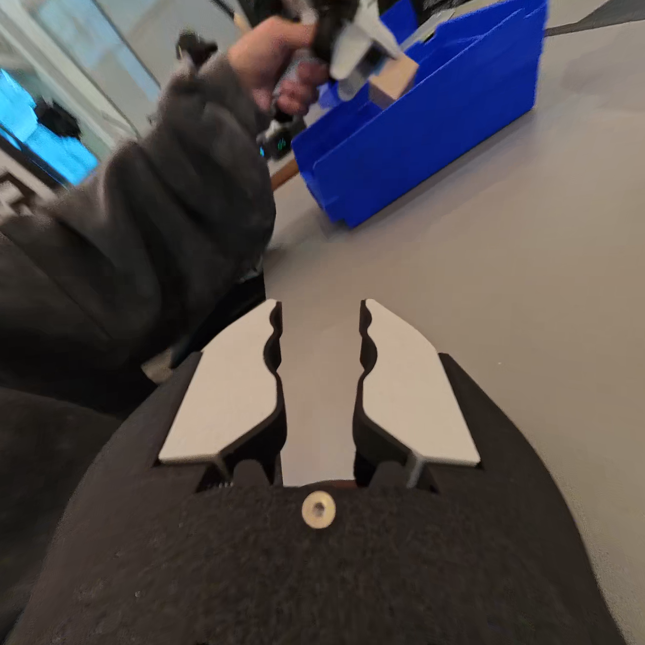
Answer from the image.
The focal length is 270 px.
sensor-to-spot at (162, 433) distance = 6.6 centimeters
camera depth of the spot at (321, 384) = 24.8 centimeters
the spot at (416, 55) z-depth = 42.7 centimeters
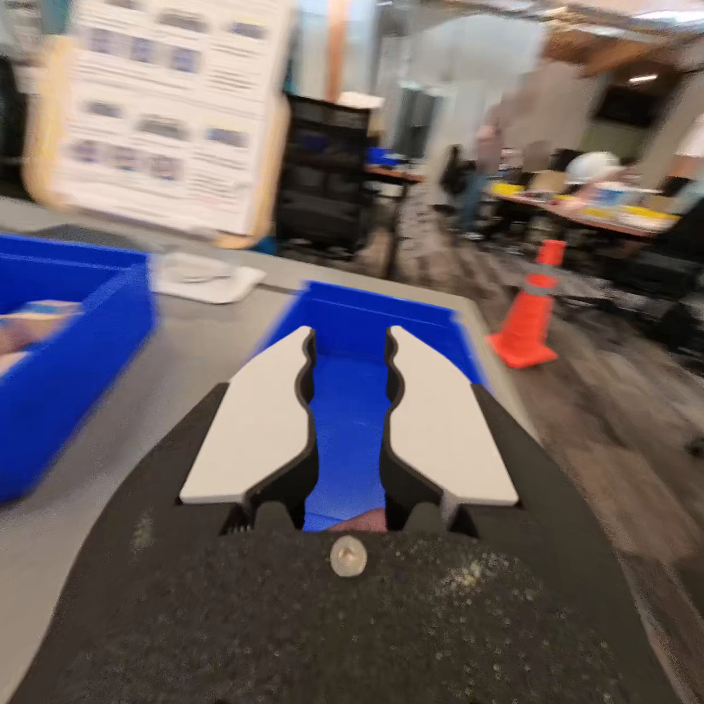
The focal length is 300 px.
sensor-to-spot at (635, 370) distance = 203.1 centimeters
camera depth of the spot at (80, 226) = 67.2 centimeters
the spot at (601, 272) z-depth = 228.6 centimeters
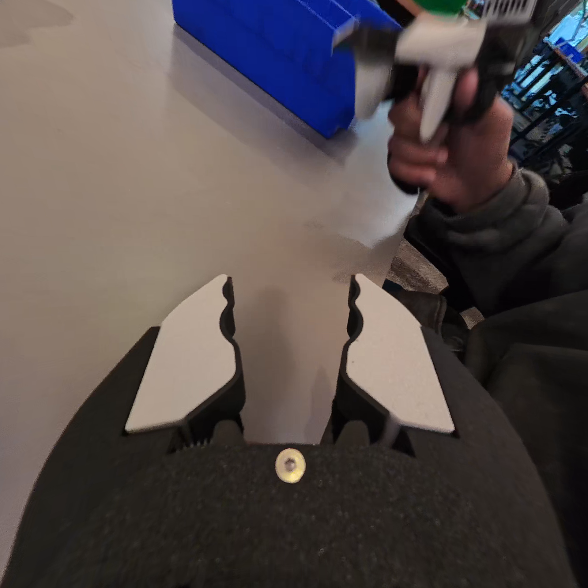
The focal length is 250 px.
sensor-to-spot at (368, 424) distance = 6.8 centimeters
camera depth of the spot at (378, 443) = 6.8 centimeters
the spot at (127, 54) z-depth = 28.0 centimeters
